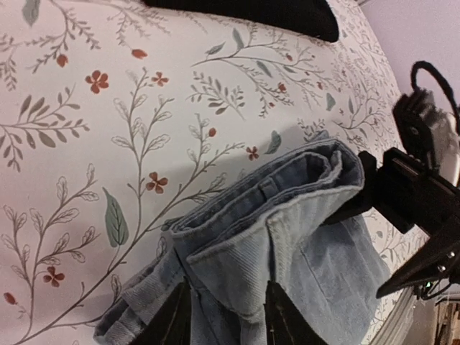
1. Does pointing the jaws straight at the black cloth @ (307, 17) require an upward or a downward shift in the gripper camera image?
Up
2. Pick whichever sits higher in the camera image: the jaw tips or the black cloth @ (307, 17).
The black cloth @ (307, 17)
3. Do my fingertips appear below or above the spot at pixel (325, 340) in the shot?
Above
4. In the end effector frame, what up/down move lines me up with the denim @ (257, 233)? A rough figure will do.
Up: 8mm
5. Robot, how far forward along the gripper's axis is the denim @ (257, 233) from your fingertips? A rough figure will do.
30mm
